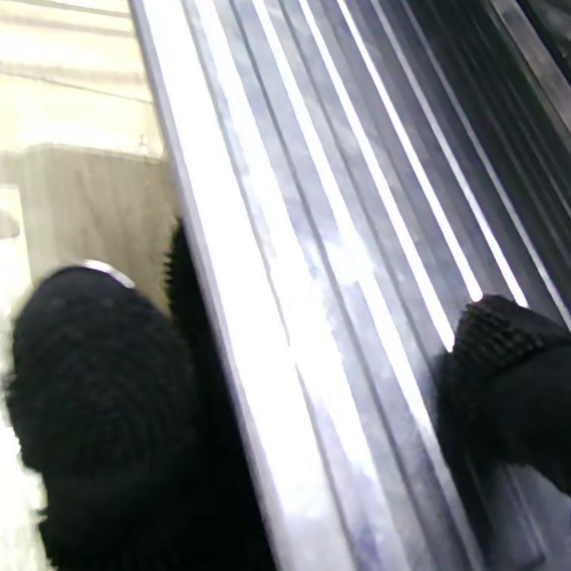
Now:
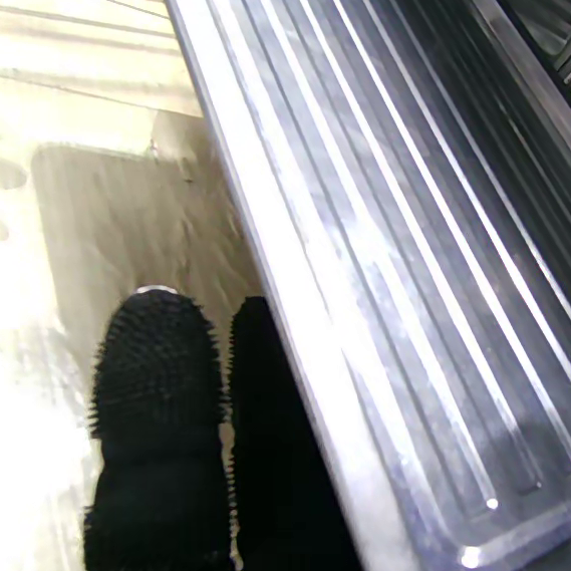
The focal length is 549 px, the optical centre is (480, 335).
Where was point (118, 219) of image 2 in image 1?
[101, 222]
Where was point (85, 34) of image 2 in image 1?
[76, 22]
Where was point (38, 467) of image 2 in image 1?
out of view
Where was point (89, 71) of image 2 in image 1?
[78, 62]
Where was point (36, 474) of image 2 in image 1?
out of view
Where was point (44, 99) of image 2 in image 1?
[27, 93]
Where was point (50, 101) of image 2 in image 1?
[33, 95]
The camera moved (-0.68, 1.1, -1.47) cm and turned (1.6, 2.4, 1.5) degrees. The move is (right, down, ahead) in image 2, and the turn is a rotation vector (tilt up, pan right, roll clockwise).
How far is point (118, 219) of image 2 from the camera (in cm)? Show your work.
Same point in image 1: (101, 222)
Lens distortion: small
With the camera's turn undone = (101, 222) rotated by (-1.6, -2.4, -1.5) degrees = (65, 245)
Disparity in x = 65 - 118 = -53 px
Pixels from centre = 65 - 480 = -415 px
Depth = (focal length * move right - pixels from centre * move ahead) / disparity = (549 * (-0.68) - (-415) * (-1.47)) / (-53) = (-373.32 - 610.05) / (-53) = -983.37 / (-53) = 18.6 cm
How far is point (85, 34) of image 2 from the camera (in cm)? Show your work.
Same point in image 1: (76, 22)
Lens distortion: too large to triangulate
Depth by eye: about 21.4 cm
